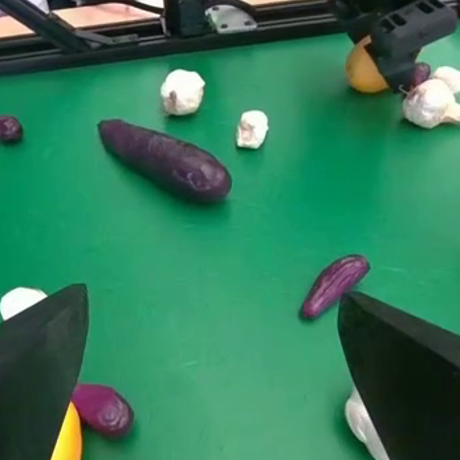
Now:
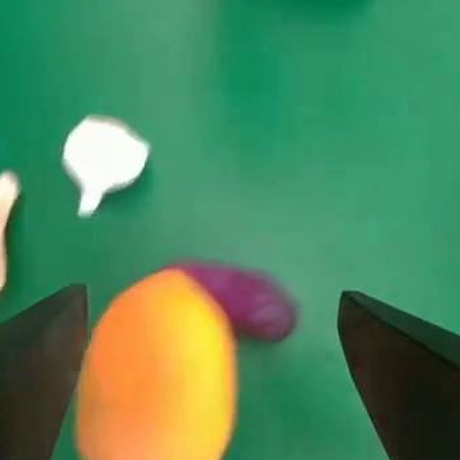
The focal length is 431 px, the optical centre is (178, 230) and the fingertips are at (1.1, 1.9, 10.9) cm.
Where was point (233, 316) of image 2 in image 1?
[84, 414]
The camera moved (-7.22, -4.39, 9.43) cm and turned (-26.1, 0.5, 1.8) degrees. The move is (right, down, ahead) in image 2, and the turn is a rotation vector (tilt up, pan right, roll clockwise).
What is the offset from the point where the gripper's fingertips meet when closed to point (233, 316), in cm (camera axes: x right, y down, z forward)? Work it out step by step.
Match in image 1: (84, 414)
Lens distortion: small
With the camera's turn undone = (84, 414) rotated by (26.1, -0.5, -1.8) degrees = (90, 210)
Shift in x = 90 − 233 = -143 px
Pixels from centre = 90 − 178 = -88 px
Depth = (focal length × move right − pixels from centre × move ahead) ÷ shift = (431 × (-7.22) − (-88) × 9.43) ÷ (-143) = (-3111.82 − (-829.84)) ÷ (-143) = -2281.98 ÷ (-143) = 16.0 cm
Right of the camera = (x − centre x) × depth ÷ focal length = (233 − 178) × 16.0 ÷ 431 = 2.0 cm
Down from the camera = (y − centre y) × depth ÷ focal length = (316 − 230) × 16.0 ÷ 431 = 3.2 cm
Offset = (right, down, depth) − fingertips = (2.0, 3.2, 16.0) − (1.1, 1.9, 10.9) = (0.9, 1.3, 5.1) cm
Would closing now pinch that exact spot? no
